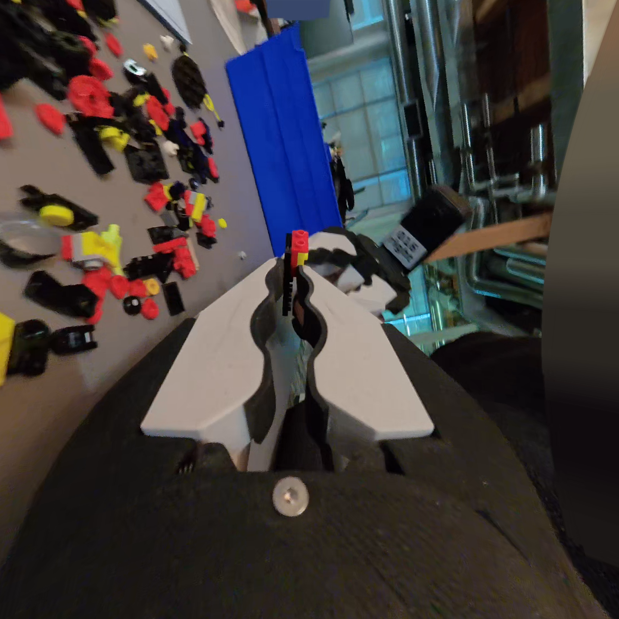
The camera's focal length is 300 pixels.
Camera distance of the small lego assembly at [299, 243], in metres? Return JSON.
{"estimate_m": 0.141}
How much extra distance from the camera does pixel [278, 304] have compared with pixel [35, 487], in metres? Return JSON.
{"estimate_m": 0.306}
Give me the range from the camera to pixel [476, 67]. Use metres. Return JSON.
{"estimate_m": 3.887}
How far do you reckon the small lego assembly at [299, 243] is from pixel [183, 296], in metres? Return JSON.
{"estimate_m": 0.073}
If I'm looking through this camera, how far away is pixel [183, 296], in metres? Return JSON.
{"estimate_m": 0.163}
